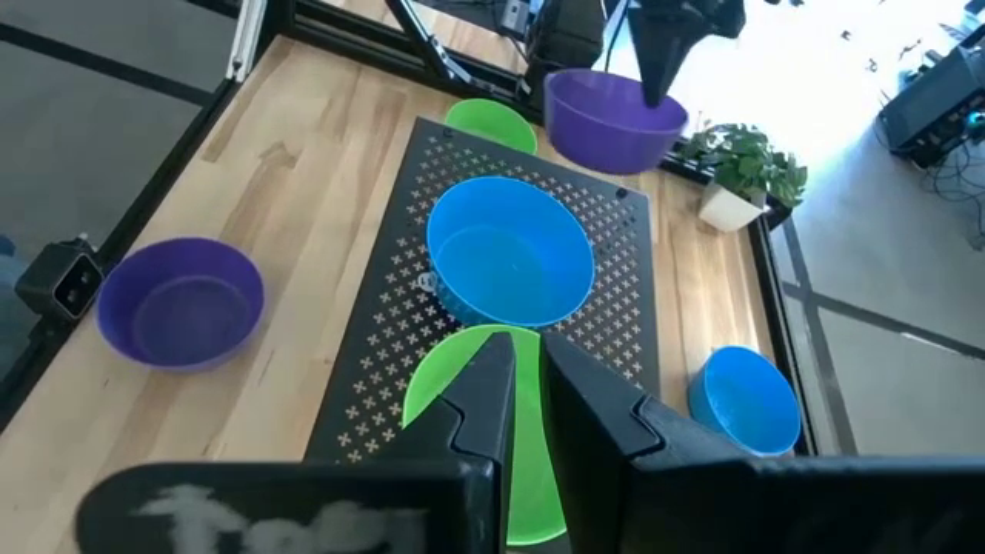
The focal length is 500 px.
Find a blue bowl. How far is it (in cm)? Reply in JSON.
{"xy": [508, 239], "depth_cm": 38.2}
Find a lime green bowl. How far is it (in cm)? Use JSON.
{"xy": [484, 117], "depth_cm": 65.5}
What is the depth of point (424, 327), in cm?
33.7
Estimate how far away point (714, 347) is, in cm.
61.2
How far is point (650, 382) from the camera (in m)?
0.370
